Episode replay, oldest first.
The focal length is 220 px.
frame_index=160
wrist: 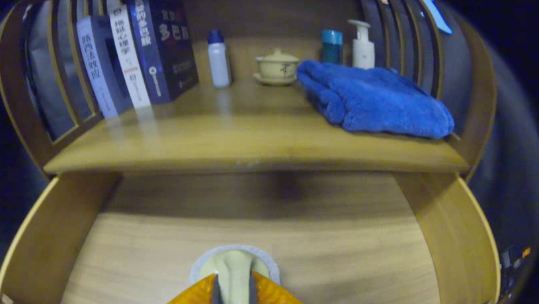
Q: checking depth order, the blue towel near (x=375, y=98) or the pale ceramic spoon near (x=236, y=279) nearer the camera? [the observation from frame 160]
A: the pale ceramic spoon
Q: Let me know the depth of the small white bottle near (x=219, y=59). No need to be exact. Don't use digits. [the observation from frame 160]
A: fourteen inches
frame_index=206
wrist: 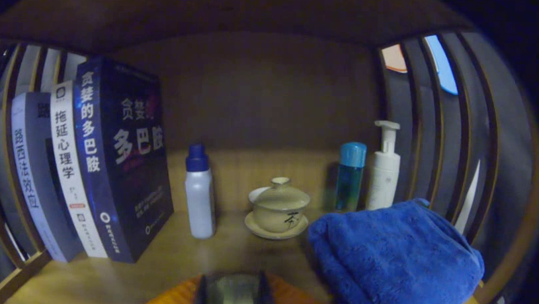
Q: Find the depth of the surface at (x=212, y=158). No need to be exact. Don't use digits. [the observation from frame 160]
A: seven inches
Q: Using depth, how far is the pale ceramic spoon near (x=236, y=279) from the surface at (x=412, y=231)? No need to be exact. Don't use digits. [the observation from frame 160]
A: ten inches
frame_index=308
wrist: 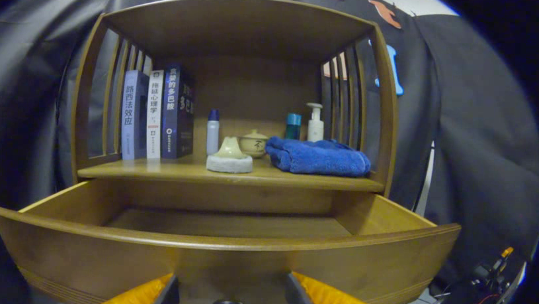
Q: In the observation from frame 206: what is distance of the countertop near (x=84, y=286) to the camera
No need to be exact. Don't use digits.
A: five inches
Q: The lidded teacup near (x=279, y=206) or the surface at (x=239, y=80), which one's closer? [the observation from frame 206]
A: the lidded teacup near (x=279, y=206)
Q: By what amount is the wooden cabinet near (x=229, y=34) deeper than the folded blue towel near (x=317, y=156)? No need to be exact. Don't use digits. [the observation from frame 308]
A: five inches
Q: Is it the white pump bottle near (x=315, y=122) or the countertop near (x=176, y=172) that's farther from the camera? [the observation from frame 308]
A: the white pump bottle
